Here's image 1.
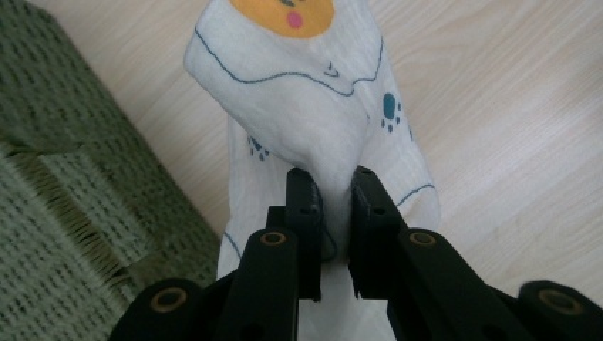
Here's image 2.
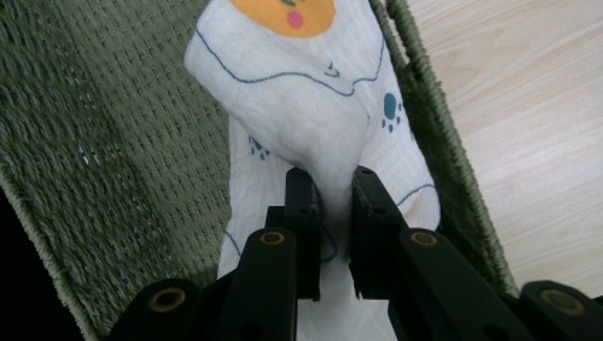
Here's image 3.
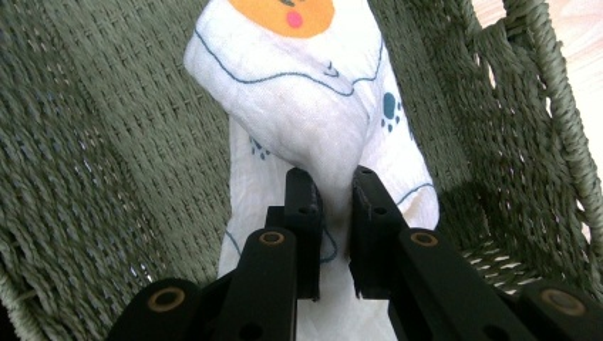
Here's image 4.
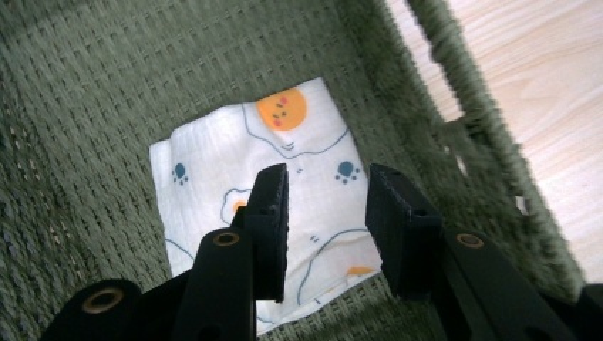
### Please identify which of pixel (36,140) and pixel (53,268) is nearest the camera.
Pixel (53,268)

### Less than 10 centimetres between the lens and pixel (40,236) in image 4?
No

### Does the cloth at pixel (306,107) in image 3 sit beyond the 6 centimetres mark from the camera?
Yes

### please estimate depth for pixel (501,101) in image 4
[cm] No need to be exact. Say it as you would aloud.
Twenty-three centimetres

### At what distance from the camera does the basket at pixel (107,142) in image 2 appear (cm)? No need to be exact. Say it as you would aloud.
Twenty-nine centimetres

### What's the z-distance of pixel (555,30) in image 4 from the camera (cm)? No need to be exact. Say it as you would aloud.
Twenty-three centimetres

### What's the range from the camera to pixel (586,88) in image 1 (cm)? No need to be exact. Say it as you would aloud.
Twenty-three centimetres

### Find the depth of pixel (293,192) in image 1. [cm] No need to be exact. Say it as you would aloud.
Nine centimetres

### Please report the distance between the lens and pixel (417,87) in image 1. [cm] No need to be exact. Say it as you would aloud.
Twenty-four centimetres

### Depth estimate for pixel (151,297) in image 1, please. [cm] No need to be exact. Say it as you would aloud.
Six centimetres

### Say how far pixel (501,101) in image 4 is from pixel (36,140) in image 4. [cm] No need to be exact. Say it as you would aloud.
Thirty-five centimetres

